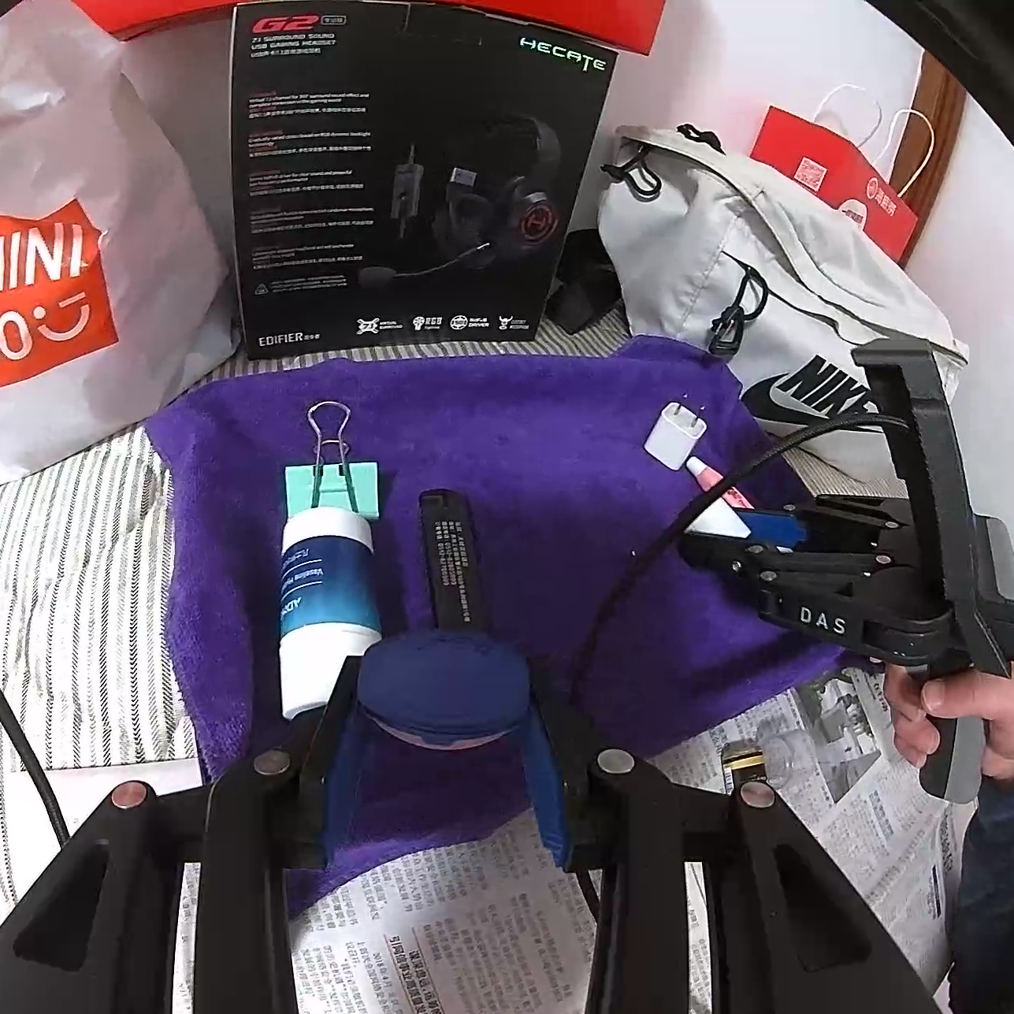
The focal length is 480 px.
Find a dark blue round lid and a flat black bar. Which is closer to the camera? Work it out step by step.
Dark blue round lid: at (446, 686), depth ≈ 9.9 cm
Flat black bar: at (454, 564), depth ≈ 19.8 cm
Depths: 9.9 < 19.8
Answer: dark blue round lid
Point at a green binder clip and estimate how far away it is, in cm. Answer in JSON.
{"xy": [336, 485], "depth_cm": 20.8}
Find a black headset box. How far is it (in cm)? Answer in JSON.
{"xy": [418, 182], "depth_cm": 21.3}
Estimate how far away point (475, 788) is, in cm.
15.8
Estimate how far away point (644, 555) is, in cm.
22.0
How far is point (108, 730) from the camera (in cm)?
15.2
